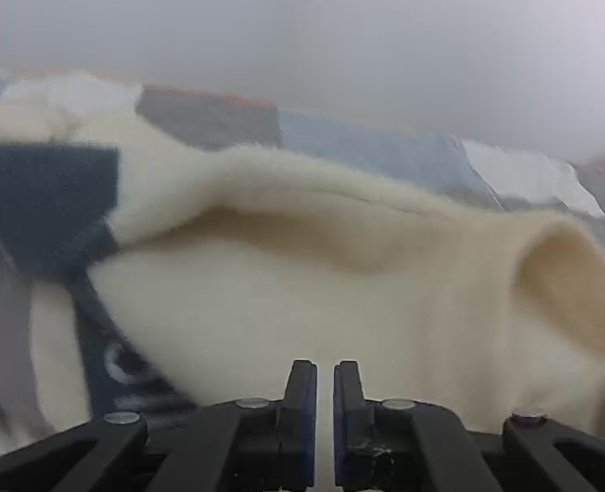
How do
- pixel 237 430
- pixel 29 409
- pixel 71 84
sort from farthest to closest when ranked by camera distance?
pixel 71 84 > pixel 29 409 > pixel 237 430

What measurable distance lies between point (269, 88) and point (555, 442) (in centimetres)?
117.8

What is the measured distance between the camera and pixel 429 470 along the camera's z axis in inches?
3.17

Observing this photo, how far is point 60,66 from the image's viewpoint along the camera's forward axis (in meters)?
1.132

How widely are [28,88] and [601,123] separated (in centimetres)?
123.8

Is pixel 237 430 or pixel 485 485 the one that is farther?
pixel 237 430

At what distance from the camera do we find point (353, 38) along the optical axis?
1163 millimetres

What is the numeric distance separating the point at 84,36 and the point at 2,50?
188mm

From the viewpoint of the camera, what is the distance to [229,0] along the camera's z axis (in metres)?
1.100

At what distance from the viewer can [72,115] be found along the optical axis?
2.105 ft

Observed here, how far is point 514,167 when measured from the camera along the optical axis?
0.776 meters

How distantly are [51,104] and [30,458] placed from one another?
658 mm

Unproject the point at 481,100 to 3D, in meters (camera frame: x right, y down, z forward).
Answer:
(0.391, -0.322, 1.255)

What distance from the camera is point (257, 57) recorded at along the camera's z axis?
1.168m

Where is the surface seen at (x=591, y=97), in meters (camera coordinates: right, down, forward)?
(0.677, -0.349, 1.265)

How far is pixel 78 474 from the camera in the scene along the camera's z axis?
0.252 ft

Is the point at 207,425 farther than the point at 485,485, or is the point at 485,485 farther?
the point at 207,425

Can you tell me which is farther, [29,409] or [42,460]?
[29,409]

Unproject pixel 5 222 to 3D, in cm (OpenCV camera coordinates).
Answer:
(-15.8, -1.2, 29.2)

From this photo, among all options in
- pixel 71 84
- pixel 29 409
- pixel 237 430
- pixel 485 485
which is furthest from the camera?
pixel 71 84

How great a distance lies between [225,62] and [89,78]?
19.02 inches

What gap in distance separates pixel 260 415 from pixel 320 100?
1.174 m

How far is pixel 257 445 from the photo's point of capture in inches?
3.85
